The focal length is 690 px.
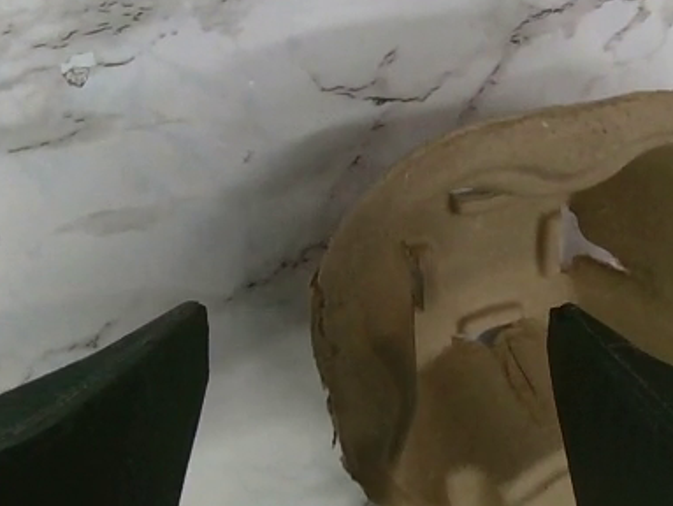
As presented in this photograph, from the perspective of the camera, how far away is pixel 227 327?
0.569ft

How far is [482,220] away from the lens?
17.1 cm

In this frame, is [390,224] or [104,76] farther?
[104,76]

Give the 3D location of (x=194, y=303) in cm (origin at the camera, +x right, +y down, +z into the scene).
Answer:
(-3.1, 1.1, 15.5)

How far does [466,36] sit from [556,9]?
0.025 metres

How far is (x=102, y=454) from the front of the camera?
103 mm

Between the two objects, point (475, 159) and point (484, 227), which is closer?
point (475, 159)

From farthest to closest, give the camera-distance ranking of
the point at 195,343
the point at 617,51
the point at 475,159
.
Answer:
the point at 617,51 → the point at 195,343 → the point at 475,159

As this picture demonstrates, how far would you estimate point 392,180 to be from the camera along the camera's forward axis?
118mm

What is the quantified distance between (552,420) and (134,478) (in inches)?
4.03

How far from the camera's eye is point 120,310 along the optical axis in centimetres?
16.5

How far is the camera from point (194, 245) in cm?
16.3

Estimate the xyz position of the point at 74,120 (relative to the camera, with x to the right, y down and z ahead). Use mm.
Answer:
(-54, -28, 147)

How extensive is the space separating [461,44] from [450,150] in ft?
0.183

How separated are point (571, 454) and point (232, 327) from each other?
0.282 ft

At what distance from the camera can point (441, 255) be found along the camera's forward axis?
0.173m

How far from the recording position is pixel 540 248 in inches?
7.14

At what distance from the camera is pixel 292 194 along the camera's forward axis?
0.165m

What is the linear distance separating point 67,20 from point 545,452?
14.2 cm

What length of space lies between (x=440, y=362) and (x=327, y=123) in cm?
7.0

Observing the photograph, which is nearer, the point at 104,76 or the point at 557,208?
the point at 104,76

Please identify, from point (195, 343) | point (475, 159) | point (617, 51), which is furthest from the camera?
point (617, 51)

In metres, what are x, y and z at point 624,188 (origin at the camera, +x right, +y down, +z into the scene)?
(0.068, -0.015, 0.156)
